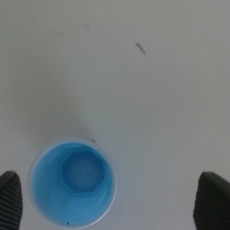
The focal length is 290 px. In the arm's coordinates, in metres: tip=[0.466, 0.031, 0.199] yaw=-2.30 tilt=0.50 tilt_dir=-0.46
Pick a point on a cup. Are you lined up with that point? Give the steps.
Cup: pixel (73, 182)
Spot straight below the gripper: (125, 166)
Error right in the picture ≈ -0.056 m
Error up in the picture ≈ -0.018 m
Picture right, in the arm's axes = (cos(yaw), sin(yaw)) = (cos(-2.30), sin(-2.30)) = (-0.666, -0.746)
Picture up, in the arm's axes = (-sin(yaw), cos(yaw)) = (0.746, -0.666)
Move = error right · picture right + error up · picture up = -0.056 · (-0.666, -0.746) + (-0.018) · (0.746, -0.666) = (0.024, 0.054) m
Target = tip + move = (0.466, 0.031) + (0.024, 0.054) = (0.490, 0.085) m
Length of the move = √(0.024² + 0.054²) = 0.059 m
Lined up (within 0.02 m)? 0.059 ≥ 0.02, so no
